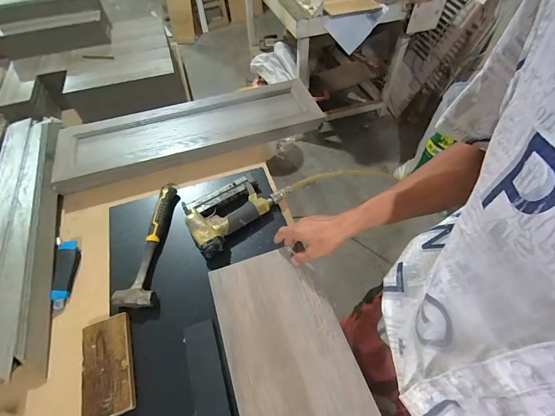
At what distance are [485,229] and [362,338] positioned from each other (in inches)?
16.82

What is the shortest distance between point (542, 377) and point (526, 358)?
0.048 ft

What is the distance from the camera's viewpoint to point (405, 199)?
43.5cm

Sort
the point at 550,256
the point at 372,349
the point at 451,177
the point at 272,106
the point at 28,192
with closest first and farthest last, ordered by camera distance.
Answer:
the point at 550,256 < the point at 451,177 < the point at 372,349 < the point at 28,192 < the point at 272,106

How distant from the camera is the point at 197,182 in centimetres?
70.9

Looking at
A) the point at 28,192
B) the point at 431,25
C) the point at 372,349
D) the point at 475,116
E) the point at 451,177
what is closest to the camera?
the point at 475,116

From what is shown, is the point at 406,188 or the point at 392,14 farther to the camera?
the point at 392,14

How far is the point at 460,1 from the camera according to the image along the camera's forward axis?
1.66 metres

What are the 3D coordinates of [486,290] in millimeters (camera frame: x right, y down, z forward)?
(174, 69, 242)

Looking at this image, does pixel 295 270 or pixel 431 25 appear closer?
pixel 295 270

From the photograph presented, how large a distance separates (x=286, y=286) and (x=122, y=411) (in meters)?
0.32

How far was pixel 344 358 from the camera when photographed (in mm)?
455

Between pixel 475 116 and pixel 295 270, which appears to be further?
pixel 295 270

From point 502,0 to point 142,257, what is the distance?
212.8 cm

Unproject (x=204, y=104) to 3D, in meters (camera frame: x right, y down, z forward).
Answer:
(-0.206, -0.293, 0.816)

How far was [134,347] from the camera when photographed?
0.50 metres

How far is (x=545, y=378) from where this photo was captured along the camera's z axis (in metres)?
0.20

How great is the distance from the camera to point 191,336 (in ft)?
1.61

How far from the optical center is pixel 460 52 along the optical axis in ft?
5.75

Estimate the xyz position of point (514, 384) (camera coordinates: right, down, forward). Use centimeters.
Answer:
(18.3, 13.6, 22.4)

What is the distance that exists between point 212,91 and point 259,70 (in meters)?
0.77

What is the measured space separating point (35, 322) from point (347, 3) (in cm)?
174.1

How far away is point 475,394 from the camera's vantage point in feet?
0.90
